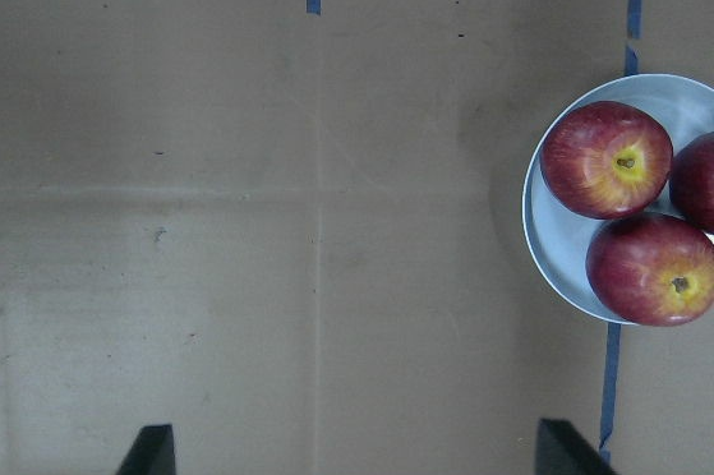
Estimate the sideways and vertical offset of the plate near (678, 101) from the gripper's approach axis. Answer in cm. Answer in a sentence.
Aligning the claw with the plate near (678, 101) in the tool frame takes 25.7 cm right and 11.9 cm up.
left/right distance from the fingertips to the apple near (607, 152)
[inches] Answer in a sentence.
For the fingers to line up with the apple near (607, 152), the hand should shift 6.9 in right.
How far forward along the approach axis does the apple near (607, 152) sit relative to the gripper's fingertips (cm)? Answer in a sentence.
The along-axis distance from the fingertips to the apple near (607, 152) works out to 22.6 cm.
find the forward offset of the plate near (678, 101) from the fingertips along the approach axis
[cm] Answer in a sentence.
Only counting the approach direction, the plate near (678, 101) is forward of the fingertip plane by 28.8 cm.
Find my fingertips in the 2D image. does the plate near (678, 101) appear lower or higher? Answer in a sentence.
The plate near (678, 101) is higher in the 2D image.
